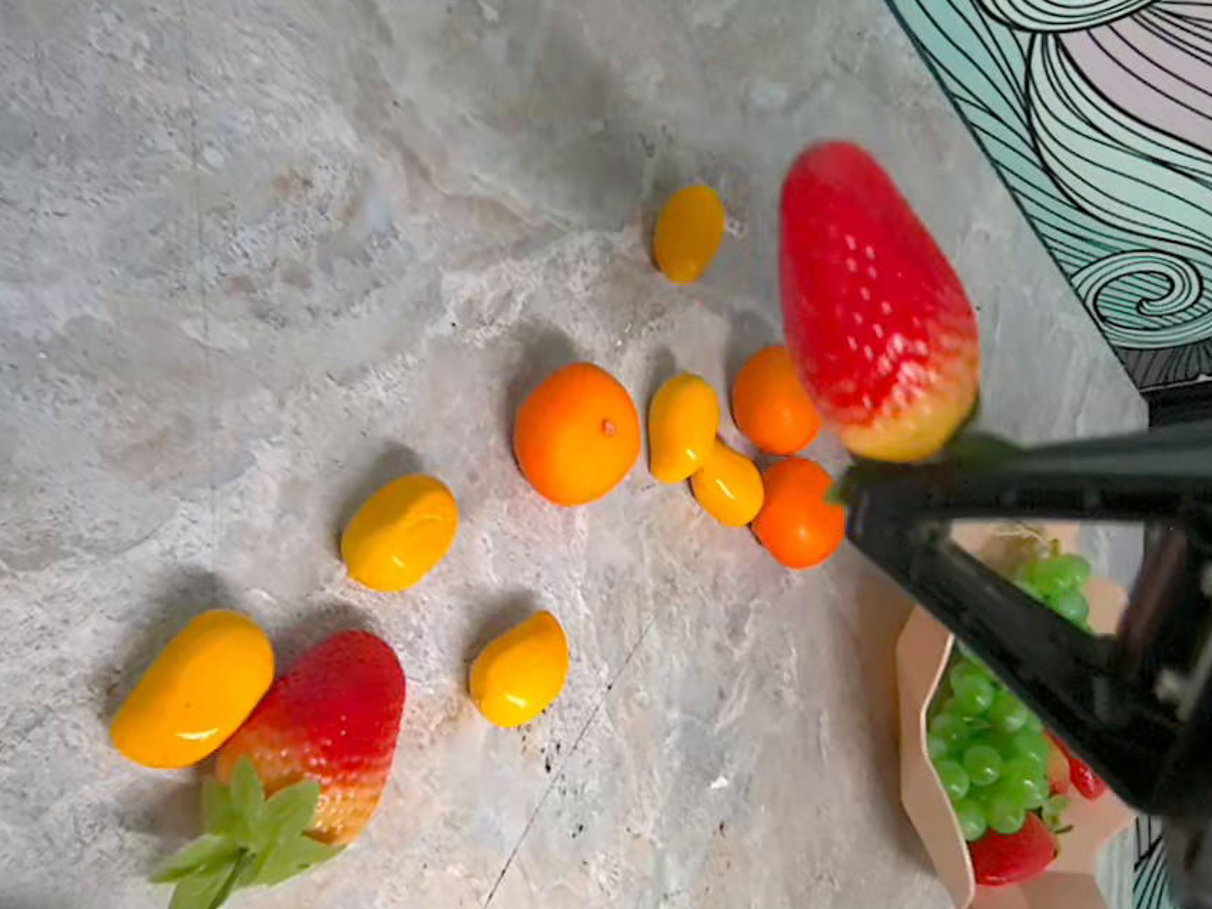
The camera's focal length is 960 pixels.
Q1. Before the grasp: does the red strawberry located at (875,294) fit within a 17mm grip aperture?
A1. nope

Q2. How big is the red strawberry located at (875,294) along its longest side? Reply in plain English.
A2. Taking its longest dimension, the red strawberry located at (875,294) measures about 59mm.

